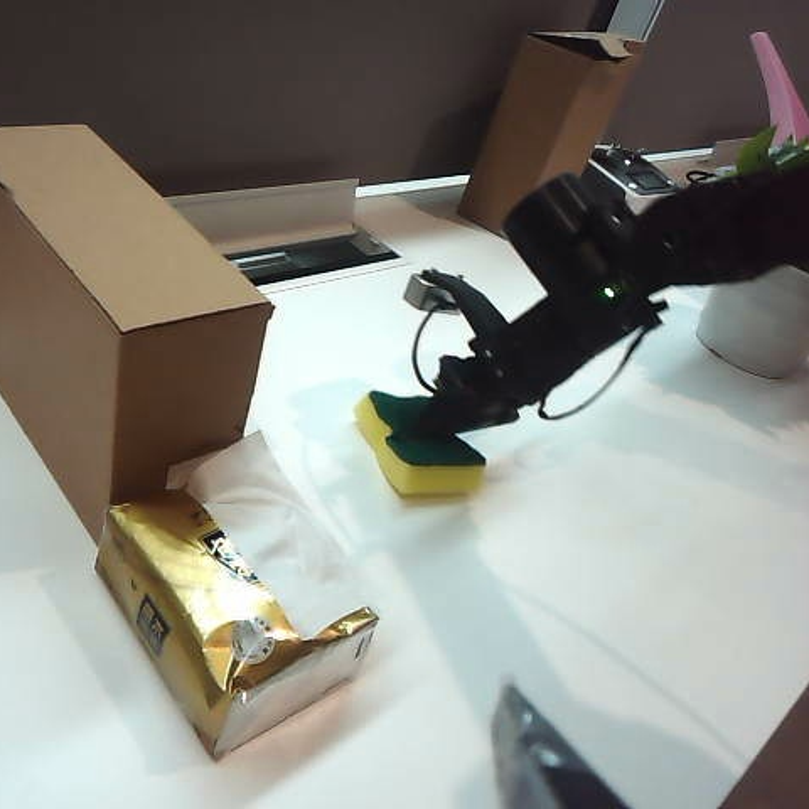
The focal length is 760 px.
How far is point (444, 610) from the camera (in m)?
0.50
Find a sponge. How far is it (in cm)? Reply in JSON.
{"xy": [428, 457], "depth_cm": 57.7}
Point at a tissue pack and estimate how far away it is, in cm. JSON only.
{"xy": [226, 616], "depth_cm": 38.6}
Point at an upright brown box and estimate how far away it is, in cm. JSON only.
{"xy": [101, 304], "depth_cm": 37.8}
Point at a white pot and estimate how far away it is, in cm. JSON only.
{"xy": [757, 322], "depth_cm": 84.8}
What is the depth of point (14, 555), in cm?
45.8
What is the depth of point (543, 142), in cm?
95.7
